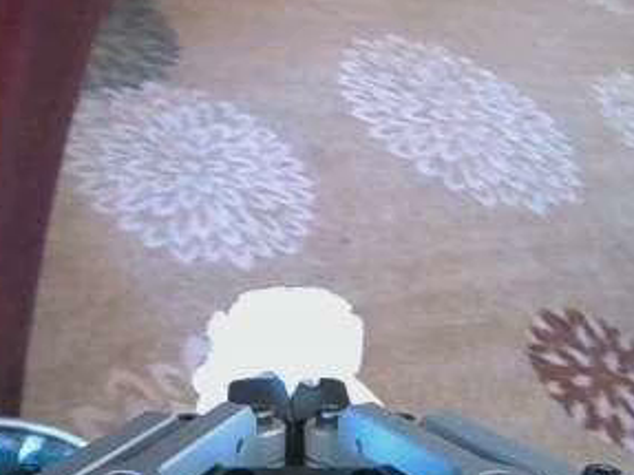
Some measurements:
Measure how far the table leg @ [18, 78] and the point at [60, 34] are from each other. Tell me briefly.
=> Somewhere around 0.03 m.
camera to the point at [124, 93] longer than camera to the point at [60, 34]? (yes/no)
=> yes
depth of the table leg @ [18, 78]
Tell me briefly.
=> About 0.39 m.
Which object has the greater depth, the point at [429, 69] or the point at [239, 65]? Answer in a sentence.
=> The point at [429, 69] is deeper.
